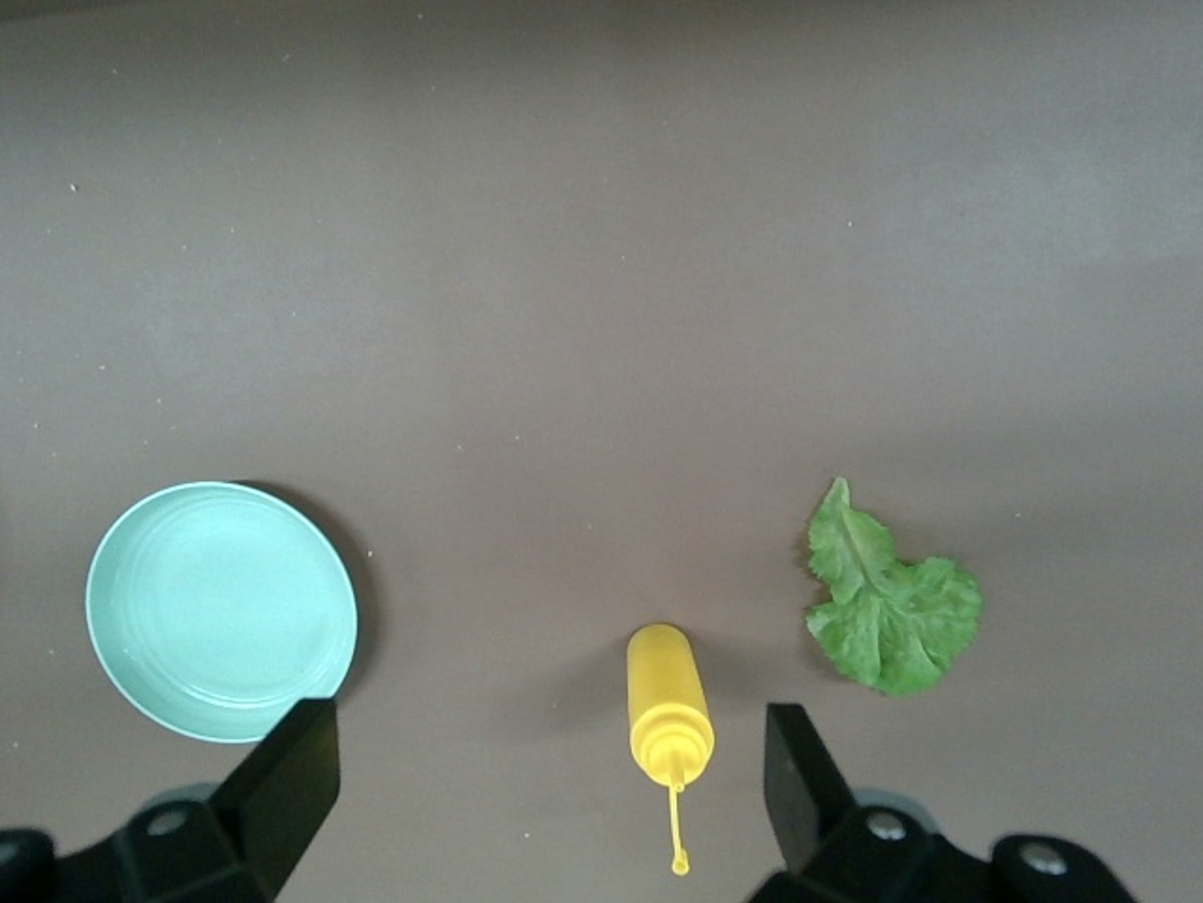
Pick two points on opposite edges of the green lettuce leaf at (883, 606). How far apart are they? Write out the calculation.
Actual span: about 13.7 cm
Opposite edges: (810, 551), (952, 659)
Span in pixels = sqrt((952 - 810)^2 + (659 - 551)^2) = 178 px
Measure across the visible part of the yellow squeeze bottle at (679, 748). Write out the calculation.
Actual span: about 4.6 cm
Opposite edges: (633, 751), (713, 746)
Span in pixels = sqrt((713 - 633)^2 + (751 - 746)^2) = 80 px
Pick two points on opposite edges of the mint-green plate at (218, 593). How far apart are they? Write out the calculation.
Actual span: about 19.4 cm
Opposite edges: (110, 674), (328, 542)
Span in pixels = sqrt((328 - 110)^2 + (674 - 542)^2) = 255 px
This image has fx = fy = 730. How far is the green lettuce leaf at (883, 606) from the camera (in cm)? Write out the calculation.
Depth = focal length * actual span / span in pixels = 730 * 13.7 / 178 = 56.2 cm
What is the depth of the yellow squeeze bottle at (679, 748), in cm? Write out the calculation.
Depth = focal length * actual span / span in pixels = 730 * 4.6 / 80 = 42.0 cm
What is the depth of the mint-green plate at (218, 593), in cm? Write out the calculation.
Depth = focal length * actual span / span in pixels = 730 * 19.4 / 255 = 55.5 cm
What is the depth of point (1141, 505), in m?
0.527
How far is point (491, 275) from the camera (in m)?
0.511
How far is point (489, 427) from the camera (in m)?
0.526
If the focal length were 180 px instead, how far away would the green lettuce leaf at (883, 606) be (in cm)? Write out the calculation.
Depth = focal length * actual span / span in pixels = 180 * 13.7 / 178 = 13.9 cm
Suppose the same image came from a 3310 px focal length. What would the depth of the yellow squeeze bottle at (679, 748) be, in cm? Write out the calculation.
Depth = focal length * actual span / span in pixels = 3310 * 4.6 / 80 = 190.3 cm
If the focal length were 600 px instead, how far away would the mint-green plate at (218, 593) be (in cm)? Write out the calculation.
Depth = focal length * actual span / span in pixels = 600 * 19.4 / 255 = 45.6 cm
